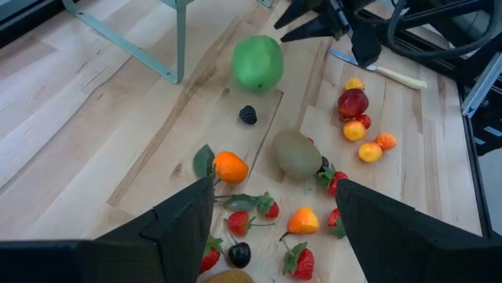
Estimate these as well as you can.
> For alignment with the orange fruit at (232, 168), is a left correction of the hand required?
yes
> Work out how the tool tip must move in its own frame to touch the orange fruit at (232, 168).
3.4 centimetres to the left; 6.9 centimetres down; 16.4 centimetres forward
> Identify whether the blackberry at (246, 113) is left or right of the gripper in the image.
left
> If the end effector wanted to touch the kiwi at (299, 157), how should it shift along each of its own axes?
4.6 centimetres to the right; 6.9 centimetres down; 19.6 centimetres forward
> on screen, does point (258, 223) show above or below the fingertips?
below
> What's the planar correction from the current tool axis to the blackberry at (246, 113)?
2.0 centimetres to the left; 2.7 centimetres down
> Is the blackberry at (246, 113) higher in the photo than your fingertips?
yes
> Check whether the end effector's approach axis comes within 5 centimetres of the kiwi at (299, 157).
no
